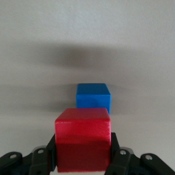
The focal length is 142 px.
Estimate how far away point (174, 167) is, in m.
0.325
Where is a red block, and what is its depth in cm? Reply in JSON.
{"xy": [83, 144], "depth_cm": 12.8}
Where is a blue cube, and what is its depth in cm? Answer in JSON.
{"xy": [93, 96], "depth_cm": 19.8}
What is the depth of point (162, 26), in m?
0.217
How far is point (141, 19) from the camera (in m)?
0.211
